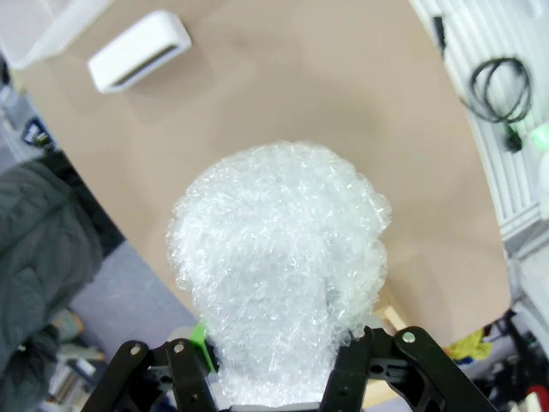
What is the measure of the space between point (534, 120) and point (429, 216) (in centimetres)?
37.2

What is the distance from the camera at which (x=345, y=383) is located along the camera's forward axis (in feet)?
0.257

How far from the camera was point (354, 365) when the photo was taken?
0.086m

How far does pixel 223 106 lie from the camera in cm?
41.8

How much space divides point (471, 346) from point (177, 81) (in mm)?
1887

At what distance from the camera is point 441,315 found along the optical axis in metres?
0.556

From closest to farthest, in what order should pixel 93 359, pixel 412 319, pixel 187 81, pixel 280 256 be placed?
pixel 280 256, pixel 187 81, pixel 412 319, pixel 93 359

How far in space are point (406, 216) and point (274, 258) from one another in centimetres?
42.5

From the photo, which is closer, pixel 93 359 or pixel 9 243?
pixel 9 243

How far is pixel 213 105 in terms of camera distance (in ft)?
1.371

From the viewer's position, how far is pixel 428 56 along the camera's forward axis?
0.363 meters

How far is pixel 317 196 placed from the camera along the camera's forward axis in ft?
0.340

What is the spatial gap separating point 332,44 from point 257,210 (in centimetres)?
35.8

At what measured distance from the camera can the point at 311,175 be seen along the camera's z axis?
10.9 centimetres

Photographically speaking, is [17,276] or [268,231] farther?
[17,276]

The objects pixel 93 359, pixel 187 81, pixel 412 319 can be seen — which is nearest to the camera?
pixel 187 81

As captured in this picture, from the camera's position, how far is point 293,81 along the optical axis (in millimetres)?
397

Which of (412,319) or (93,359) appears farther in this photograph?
(93,359)

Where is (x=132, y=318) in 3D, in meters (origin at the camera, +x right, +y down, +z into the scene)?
(-1.030, 0.761, 1.972)

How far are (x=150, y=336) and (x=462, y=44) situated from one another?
2.376 meters

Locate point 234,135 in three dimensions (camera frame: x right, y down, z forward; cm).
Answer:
(-6.1, -10.8, 43.5)

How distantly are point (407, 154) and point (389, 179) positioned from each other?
46 millimetres

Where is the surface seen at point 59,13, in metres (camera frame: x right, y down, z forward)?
(-0.366, -0.333, 0.354)
